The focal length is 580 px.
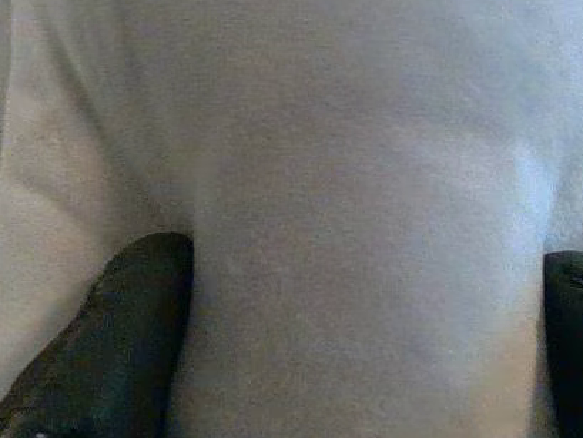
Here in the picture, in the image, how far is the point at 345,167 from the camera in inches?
3.07

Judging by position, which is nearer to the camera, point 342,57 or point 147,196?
point 342,57

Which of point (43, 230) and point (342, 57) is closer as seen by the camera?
point (342, 57)

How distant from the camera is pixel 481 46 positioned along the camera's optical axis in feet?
0.285

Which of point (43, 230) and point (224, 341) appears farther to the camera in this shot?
point (43, 230)

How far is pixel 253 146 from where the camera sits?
82 millimetres

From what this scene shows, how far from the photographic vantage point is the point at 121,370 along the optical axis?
0.226 ft

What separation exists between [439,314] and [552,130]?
0.042 m

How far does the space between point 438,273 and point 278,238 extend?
0.84 inches

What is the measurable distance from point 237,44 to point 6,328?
61 mm

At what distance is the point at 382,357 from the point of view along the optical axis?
7.1 centimetres

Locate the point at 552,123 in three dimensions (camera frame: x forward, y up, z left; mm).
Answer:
(94, 16, -43)

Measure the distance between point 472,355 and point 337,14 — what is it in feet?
0.165

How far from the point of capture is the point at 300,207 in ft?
0.256

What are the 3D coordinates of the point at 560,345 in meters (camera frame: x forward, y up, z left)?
(0.080, -0.018, -0.038)

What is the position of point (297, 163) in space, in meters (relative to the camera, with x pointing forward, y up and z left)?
(0.079, 0.007, -0.001)

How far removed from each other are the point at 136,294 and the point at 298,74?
38 millimetres

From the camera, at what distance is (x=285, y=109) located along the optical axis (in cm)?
8.2

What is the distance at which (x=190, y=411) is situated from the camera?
7.9cm

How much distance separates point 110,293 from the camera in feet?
0.258
